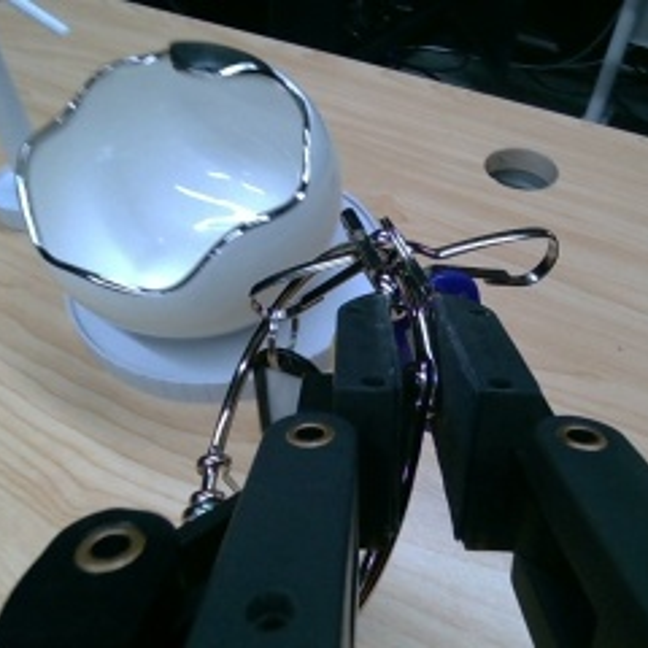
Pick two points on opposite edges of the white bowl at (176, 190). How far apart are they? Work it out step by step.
Physical size ≈ 12.4 cm
Opposite edges: (74, 296), (288, 82)
Size in the image = √((288 - 74)² + (296 - 82)²) = 303 px
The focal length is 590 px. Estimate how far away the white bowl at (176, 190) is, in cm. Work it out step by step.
Distance from the camera = focal length · physical size / size in the image = 590 · 12.4 / 303 = 24.1 cm
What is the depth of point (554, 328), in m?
0.303
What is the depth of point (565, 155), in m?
0.409
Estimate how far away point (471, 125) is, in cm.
43.2
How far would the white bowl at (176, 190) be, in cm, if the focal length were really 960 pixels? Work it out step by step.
Distance from the camera = focal length · physical size / size in the image = 960 · 12.4 / 303 = 39.3 cm
